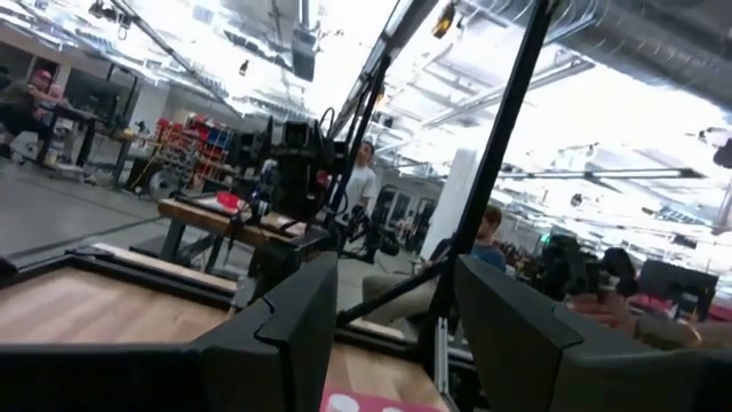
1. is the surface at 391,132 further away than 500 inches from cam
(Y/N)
N.
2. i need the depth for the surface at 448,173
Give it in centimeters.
526.8 centimeters.
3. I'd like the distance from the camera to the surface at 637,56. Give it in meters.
2.477 meters.
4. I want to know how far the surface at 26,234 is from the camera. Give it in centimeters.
281.0 centimeters.
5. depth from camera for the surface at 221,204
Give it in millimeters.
2057 millimeters.
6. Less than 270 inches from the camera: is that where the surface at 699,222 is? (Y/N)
Y.
